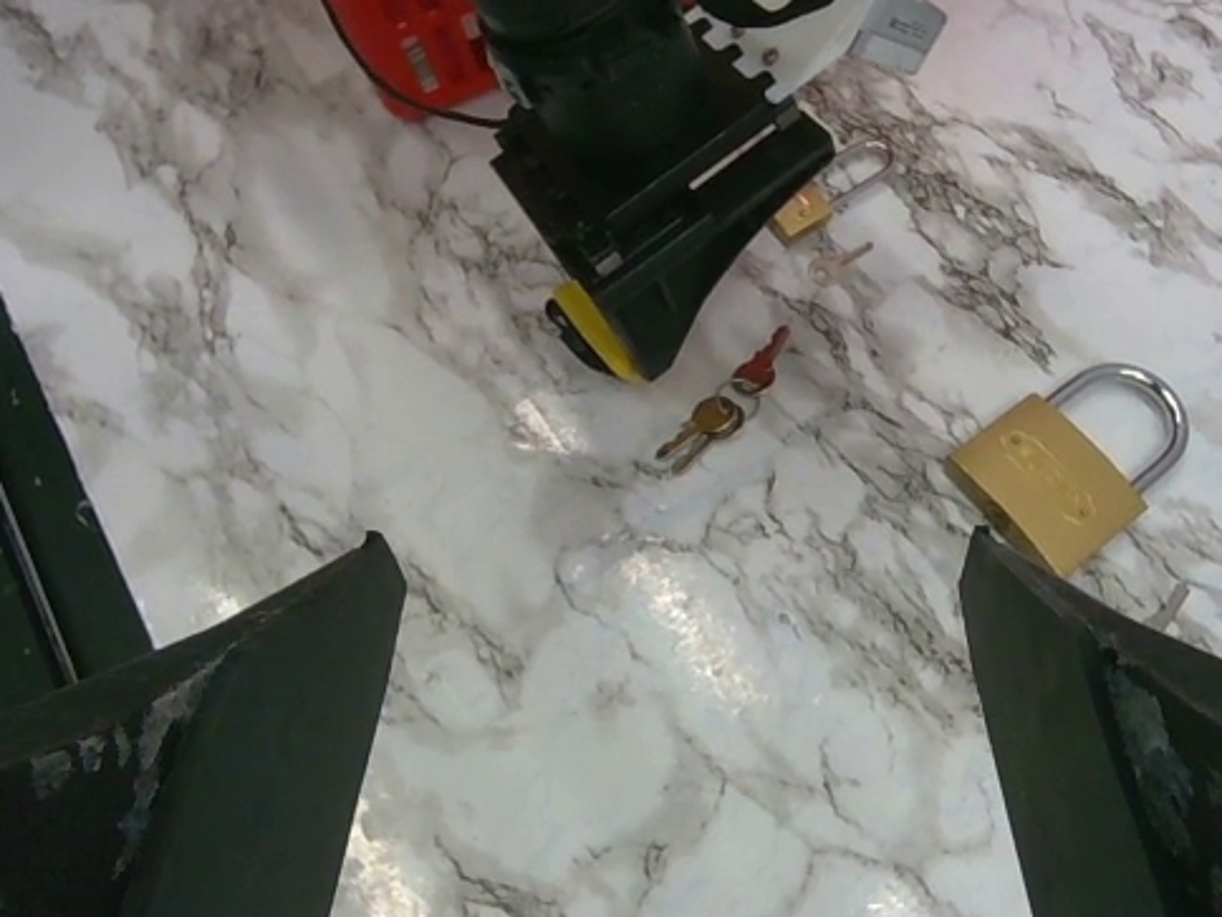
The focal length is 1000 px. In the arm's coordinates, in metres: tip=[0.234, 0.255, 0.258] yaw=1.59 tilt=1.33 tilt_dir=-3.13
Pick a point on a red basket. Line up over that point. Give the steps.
Red basket: pixel (405, 16)
Spot straight below the gripper: (697, 778)
Gap right in the image ≈ -0.125 m
Gap up in the image ≈ 0.306 m
Image right, in the arm's axes = (cos(yaw), sin(yaw)) = (cos(1.59), sin(1.59)) = (-0.019, 1.000)
Image up, in the arm's axes = (-sin(yaw), cos(yaw)) = (-1.000, -0.019)
Move = gap right × image right + gap up × image up = -0.125 × (-0.019, 1.000) + 0.306 × (-1.000, -0.019) = (-0.304, -0.131) m
Goal = tip + move = (0.234, 0.255) + (-0.304, -0.131) = (-0.070, 0.124) m
Length of the move = √((-0.304)² + (-0.131)²) = 0.331 m
Lined up to begin with (within 0.02 m)? 0.331 ≥ 0.02, so no
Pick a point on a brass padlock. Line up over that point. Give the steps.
Brass padlock: pixel (1041, 481)
Spot straight below the gripper: (697, 778)
Gap right in the image ≈ 0.140 m
Gap up in the image ≈ 0.109 m
Image right, in the arm's axes = (cos(yaw), sin(yaw)) = (cos(1.59), sin(1.59)) = (-0.019, 1.000)
Image up, in the arm's axes = (-sin(yaw), cos(yaw)) = (-1.000, -0.019)
Move = gap right × image right + gap up × image up = 0.140 × (-0.019, 1.000) + 0.109 × (-1.000, -0.019) = (-0.112, 0.138) m
Goal = tip + move = (0.234, 0.255) + (-0.112, 0.138) = (0.122, 0.393) m
Length of the move = √((-0.112)² + 0.138²) = 0.178 m
Lined up to begin with (within 0.02 m)? 0.178 ≥ 0.02, so no
